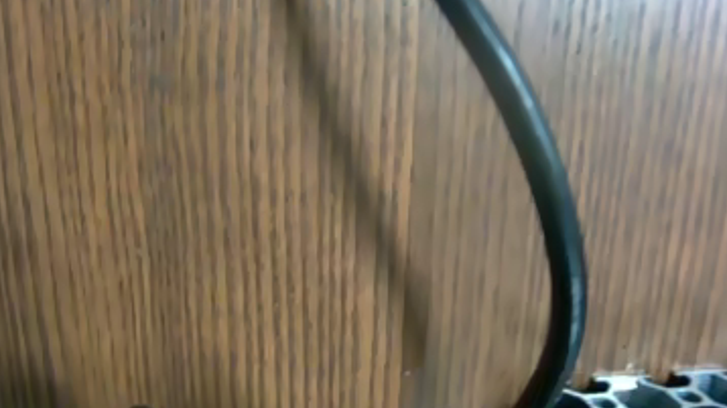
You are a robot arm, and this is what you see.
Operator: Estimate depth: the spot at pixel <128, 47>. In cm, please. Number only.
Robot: 11
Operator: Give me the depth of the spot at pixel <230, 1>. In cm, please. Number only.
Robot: 11
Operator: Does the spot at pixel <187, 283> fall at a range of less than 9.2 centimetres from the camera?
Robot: No.
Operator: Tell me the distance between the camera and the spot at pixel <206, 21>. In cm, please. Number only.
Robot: 11
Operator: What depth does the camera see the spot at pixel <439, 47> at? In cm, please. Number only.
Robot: 12
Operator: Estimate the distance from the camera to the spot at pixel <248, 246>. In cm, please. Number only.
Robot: 13
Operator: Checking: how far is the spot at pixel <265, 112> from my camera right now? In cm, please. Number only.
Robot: 12
